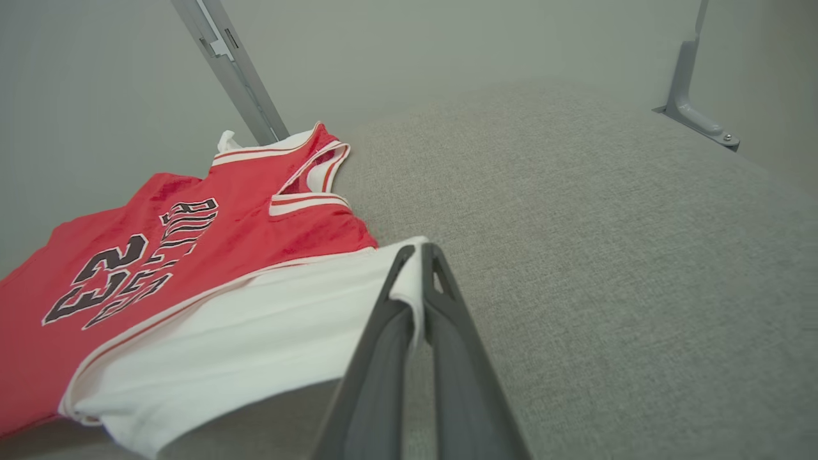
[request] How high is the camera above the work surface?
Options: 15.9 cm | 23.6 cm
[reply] 15.9 cm
